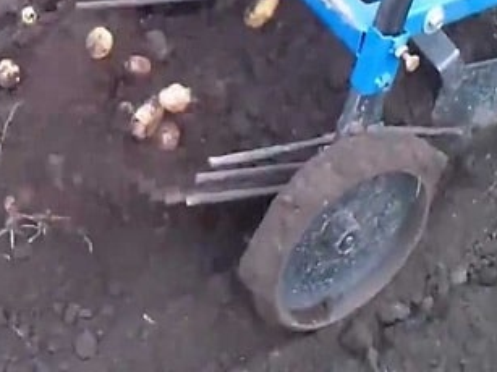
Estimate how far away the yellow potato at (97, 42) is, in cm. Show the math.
Edge pixels: (100, 26), (100, 59)
Physical span: about 6.5 cm
Span in pixels = 59 - 26 = 33 px
Focal length: about 1260 px
Distance = focal length * physical span / span in pixels = 1260 * 6.5 / 33 = 248.2 cm
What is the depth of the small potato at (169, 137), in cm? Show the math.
Edge pixels: (168, 119), (168, 151)
Physical span: about 5.9 cm
Span in pixels = 151 - 119 = 32 px
Distance = focal length * physical span / span in pixels = 1260 * 5.9 / 32 = 232.3 cm
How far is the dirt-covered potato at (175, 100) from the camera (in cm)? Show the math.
Edge pixels: (157, 98), (192, 98)
Physical span: about 6.5 cm
Span in pixels = 192 - 157 = 35 px
Distance = focal length * physical span / span in pixels = 1260 * 6.5 / 35 = 234.0 cm
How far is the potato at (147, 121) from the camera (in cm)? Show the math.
Edge pixels: (157, 100), (133, 137)
Physical span: about 8.1 cm
Span in pixels = sqrt((157 - 133)^2 + (137 - 100)^2) = 44 px
Distance = focal length * physical span / span in pixels = 1260 * 8.1 / 44 = 232.0 cm
